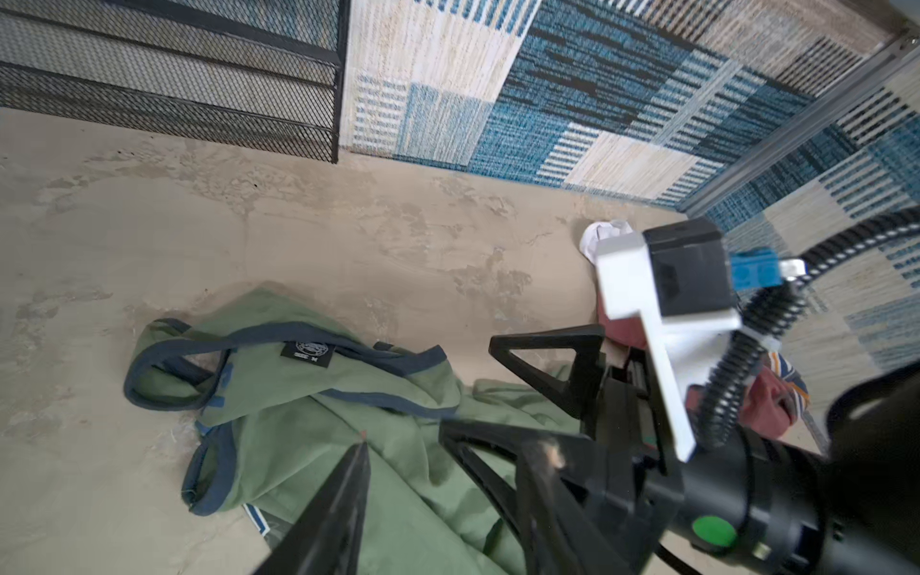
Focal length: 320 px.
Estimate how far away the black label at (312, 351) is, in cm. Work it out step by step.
Actual size ≈ 3.9 cm
Opposite edges: (285, 344), (331, 357)
Apparent size = √((331 − 285)² + (357 − 344)²) = 48 px
Depth = focal length × actual size / apparent size = 320 × 3.9 / 48 = 26.0 cm
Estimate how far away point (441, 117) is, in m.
0.487
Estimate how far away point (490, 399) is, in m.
0.372
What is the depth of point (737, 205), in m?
0.682
